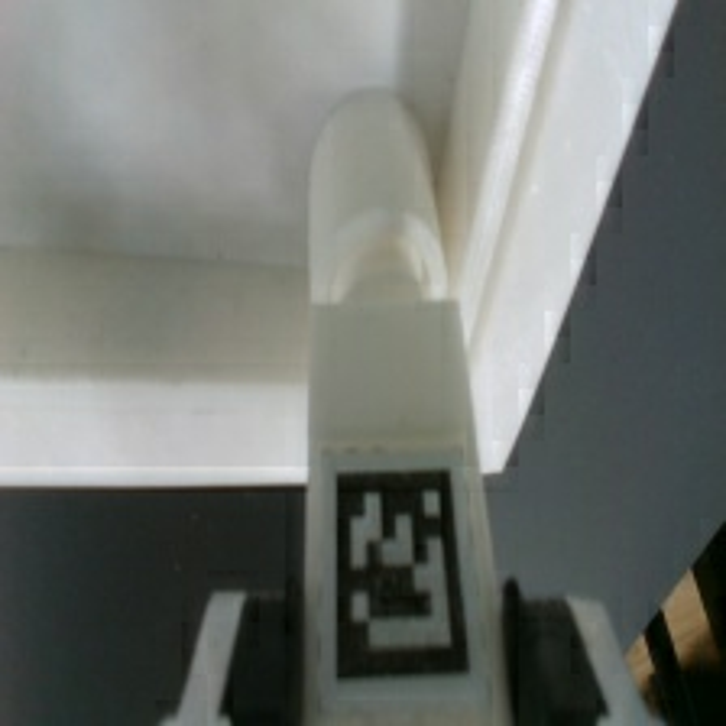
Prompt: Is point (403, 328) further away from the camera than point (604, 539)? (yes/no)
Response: no

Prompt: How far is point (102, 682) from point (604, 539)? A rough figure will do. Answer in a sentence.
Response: distance from point (102, 682) to point (604, 539) is roughly 10 in

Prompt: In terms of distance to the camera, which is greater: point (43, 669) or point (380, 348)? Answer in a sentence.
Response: Between point (43, 669) and point (380, 348), the more distant from the lens is point (43, 669).

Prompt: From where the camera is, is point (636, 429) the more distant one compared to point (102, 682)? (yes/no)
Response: no

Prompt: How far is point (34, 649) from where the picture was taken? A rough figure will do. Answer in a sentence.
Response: From the look of it, point (34, 649) is 10 in from the camera.

